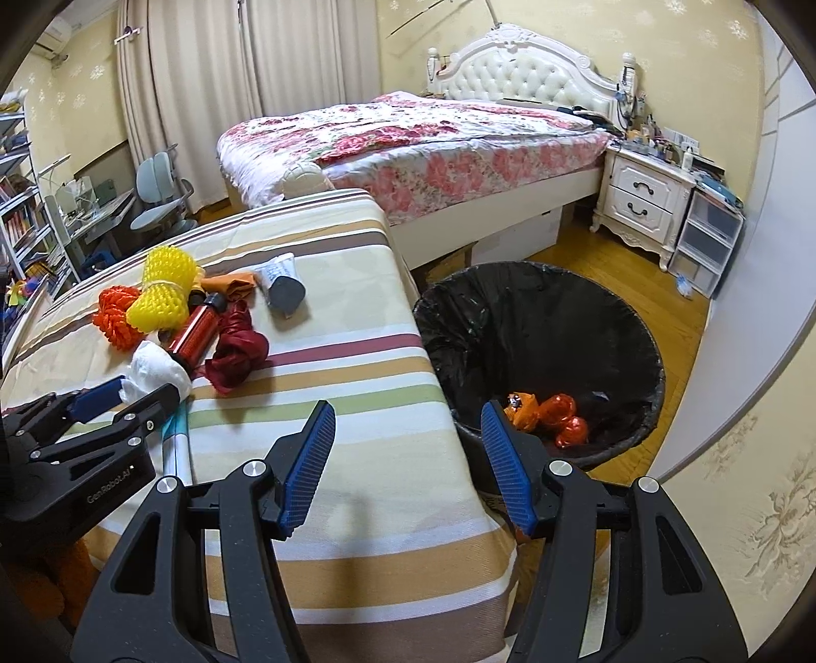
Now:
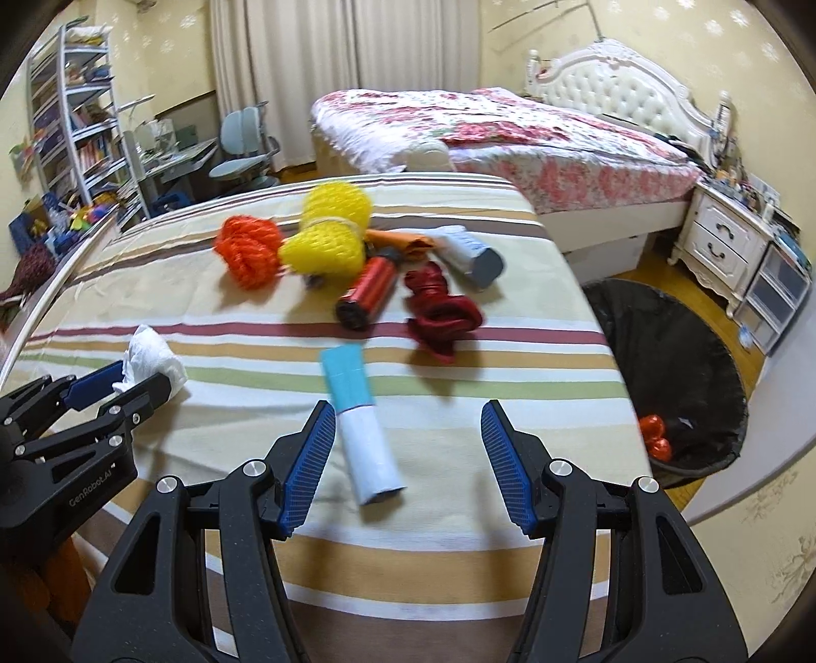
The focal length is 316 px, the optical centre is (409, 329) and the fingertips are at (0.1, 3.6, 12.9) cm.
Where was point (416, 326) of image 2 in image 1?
[211, 365]
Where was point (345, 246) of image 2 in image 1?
[164, 305]
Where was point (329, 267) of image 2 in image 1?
[159, 325]
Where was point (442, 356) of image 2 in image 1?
[228, 389]
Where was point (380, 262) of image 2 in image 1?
[202, 310]
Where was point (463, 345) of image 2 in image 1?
[258, 374]
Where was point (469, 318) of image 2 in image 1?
[242, 352]
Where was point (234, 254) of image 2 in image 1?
[107, 323]
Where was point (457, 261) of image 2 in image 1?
[265, 293]
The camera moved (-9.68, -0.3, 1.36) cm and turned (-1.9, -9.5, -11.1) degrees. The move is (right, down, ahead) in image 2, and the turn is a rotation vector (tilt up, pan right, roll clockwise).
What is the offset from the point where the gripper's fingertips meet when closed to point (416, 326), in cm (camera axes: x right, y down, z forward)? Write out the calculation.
Match in image 1: (211, 365)
Lens distortion: too large to triangulate
Estimated depth ≈ 16.5 cm
Right of the camera = (x - centre x) * depth / focal length = (416 - 409) * 16.5 / 316 = 0.4 cm
Down from the camera = (y - centre y) * depth / focal length = (326 - 329) * 16.5 / 316 = -0.2 cm
From the fingertips = (right, down, depth) - fingertips = (0.4, -0.2, 16.5) - (0.1, 3.6, 12.9) = (0.3, -3.8, 3.6) cm
Between the fingers? no
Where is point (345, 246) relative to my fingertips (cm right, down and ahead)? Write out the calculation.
Match in image 1: (164, 305)
Lens distortion: too large to triangulate
Estimated depth ≈ 18.5 cm
Right of the camera ≈ -3.9 cm
Down from the camera ≈ -5.0 cm
From the fingertips = (right, down, depth) - fingertips = (-3.9, -5.0, 18.5) - (0.1, 3.6, 12.9) = (-4.0, -8.6, 5.6) cm
Between the fingers? no
